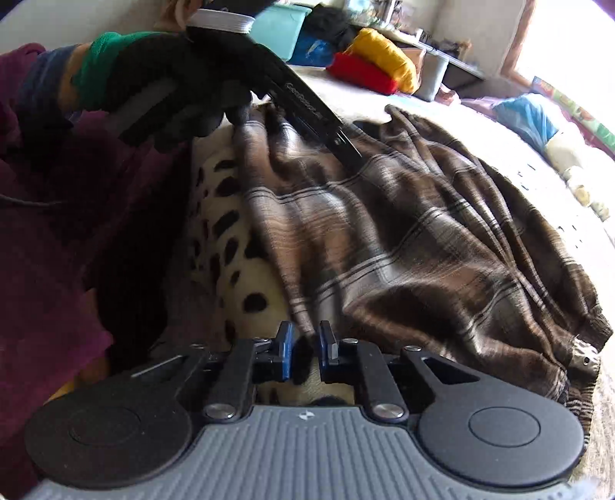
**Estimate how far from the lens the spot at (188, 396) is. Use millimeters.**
66 mm

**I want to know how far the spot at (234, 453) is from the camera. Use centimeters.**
4.4 cm

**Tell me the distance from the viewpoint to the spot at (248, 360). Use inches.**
3.2 in

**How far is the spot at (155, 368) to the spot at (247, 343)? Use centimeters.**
3.3 cm

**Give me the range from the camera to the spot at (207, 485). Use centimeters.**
3.6 cm

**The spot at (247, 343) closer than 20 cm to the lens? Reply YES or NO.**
YES

